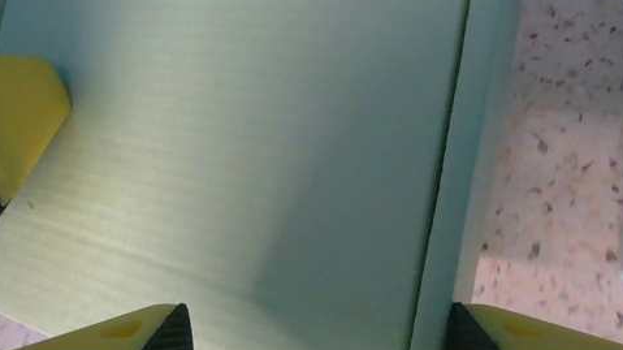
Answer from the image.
> Compute the x-y correction (gripper frame, no approach) needed to point the gripper at the box at (258, 137).
0.5in left, 0.9in up
> How much does the wrist need to advance for the fingertips to be even with the box at (258, 137)?
Roughly 1.2in
